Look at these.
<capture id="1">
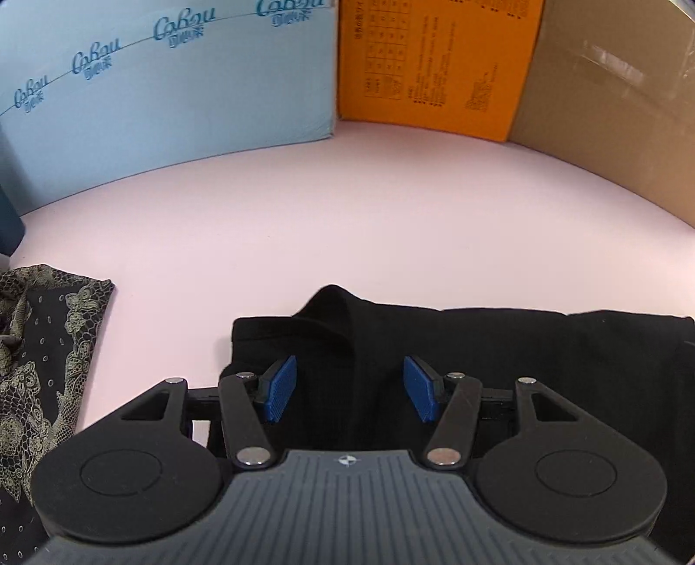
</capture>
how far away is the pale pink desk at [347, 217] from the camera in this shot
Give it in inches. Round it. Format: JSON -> {"answer_in": 9}
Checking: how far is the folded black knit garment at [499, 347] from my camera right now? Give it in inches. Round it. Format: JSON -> {"answer_in": 7}
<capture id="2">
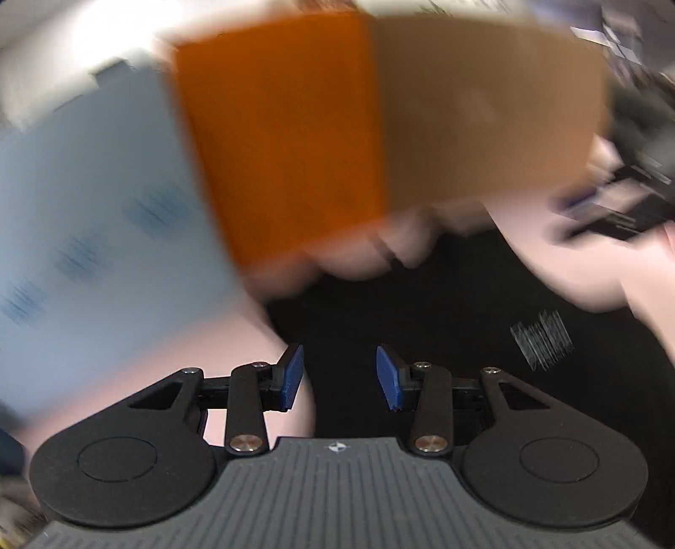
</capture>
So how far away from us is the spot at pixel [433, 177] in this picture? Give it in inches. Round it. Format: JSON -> {"answer_in": 15}
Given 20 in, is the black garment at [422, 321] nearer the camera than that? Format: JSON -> {"answer": true}
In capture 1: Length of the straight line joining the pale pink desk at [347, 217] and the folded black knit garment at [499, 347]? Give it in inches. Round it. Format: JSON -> {"answer_in": 6}
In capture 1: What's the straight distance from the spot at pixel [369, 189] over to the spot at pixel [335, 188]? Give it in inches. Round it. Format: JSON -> {"answer_in": 1}
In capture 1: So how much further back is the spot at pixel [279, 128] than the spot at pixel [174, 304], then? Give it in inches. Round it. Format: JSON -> {"answer_in": 4}
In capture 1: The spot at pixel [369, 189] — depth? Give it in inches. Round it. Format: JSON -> {"answer_in": 10}
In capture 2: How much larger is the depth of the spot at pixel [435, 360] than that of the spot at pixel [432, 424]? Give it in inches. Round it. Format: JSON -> {"answer_in": 8}
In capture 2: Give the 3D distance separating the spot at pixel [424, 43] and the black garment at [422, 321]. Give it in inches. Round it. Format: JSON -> {"answer_in": 12}
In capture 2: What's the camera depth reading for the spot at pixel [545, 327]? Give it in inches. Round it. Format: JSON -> {"answer_in": 10}
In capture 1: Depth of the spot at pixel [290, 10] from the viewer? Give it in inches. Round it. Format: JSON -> {"answer_in": 8}
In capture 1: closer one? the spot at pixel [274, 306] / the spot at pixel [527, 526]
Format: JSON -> {"answer": "spot at pixel [527, 526]"}
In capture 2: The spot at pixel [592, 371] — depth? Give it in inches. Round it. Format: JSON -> {"answer_in": 8}
